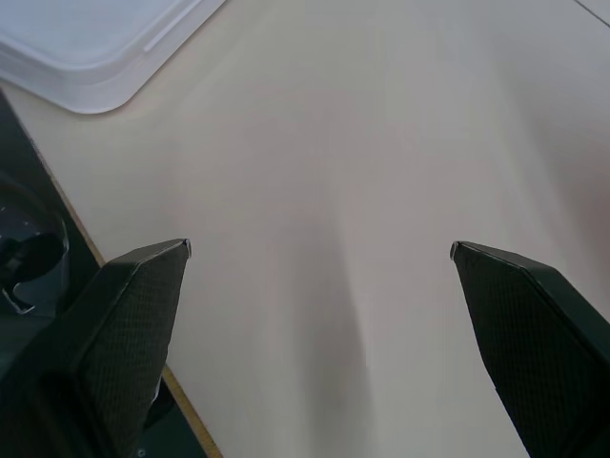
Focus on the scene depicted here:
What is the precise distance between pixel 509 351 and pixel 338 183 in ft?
0.385

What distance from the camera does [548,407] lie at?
64mm

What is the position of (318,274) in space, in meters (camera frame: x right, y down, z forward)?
(0.008, 0.019, 0.158)

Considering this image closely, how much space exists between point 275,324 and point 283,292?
0.53 inches

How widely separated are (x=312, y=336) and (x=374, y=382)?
2.8cm

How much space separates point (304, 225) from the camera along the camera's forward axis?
0.547 ft

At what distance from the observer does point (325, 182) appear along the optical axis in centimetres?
17.9

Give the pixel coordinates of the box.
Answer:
[86,48]

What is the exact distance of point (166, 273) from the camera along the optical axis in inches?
3.33

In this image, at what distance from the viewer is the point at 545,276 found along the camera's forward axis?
0.069m

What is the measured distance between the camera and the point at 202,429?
125mm

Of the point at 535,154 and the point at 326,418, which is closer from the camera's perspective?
the point at 326,418

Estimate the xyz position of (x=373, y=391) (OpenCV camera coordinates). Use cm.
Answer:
(2.7, 6.0, 13.9)

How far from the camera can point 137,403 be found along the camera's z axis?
0.220 feet

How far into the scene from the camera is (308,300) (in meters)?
0.152

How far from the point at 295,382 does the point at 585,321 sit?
0.100 meters

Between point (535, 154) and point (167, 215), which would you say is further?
point (535, 154)
